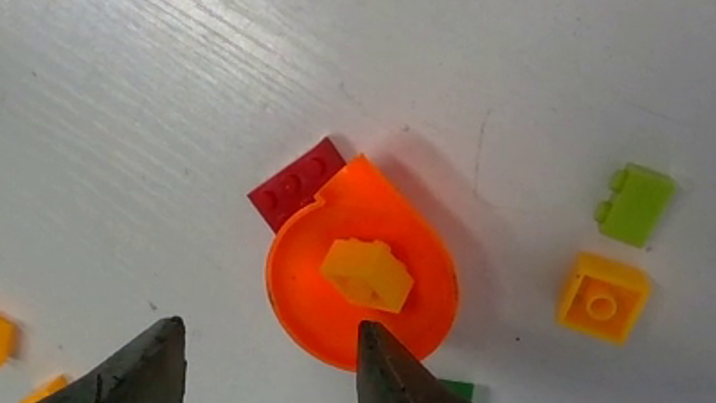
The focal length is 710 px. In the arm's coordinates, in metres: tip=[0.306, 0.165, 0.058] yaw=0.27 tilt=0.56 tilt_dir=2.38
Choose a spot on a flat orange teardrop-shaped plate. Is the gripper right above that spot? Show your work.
Flat orange teardrop-shaped plate: at (306, 295)
Going straight down, the gripper lands at: (313, 273)
Gap right in the image ≈ -0.001 m
Gap up in the image ≈ -0.007 m
Image right, in the arm's axes = (cos(yaw), sin(yaw)) = (cos(0.27), sin(0.27)) = (0.964, 0.267)
Image up, in the arm's axes = (-sin(yaw), cos(yaw)) = (-0.267, 0.964)
Move = gap right × image right + gap up × image up = -0.001 × (0.964, 0.267) + (-0.007) × (-0.267, 0.964) = (0.001, -0.007) m
Target = tip + move = (0.306, 0.165) + (0.001, -0.007) = (0.307, 0.158) m
Length of the move = √(0.001² + (-0.007)²) = 0.007 m
Lined up (within 0.02 m)? 0.007 < 0.02, so yes
